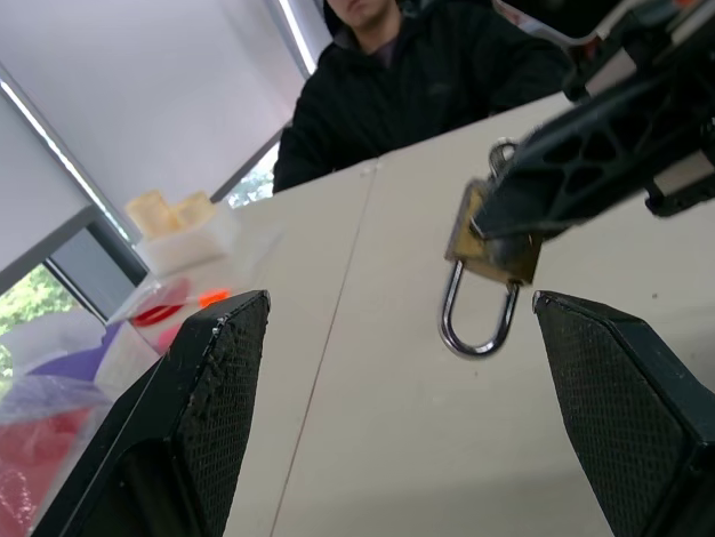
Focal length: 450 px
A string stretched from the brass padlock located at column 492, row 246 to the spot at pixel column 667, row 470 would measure 6.0 centimetres.
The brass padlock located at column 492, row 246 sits 10.9 centimetres from the camera.
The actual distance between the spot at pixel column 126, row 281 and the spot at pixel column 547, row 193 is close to 95.1 centimetres.
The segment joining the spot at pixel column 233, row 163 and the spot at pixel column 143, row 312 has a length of 81.9 centimetres.
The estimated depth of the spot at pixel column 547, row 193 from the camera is 10.7 centimetres.
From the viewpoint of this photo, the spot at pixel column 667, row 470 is 6.0 centimetres away.
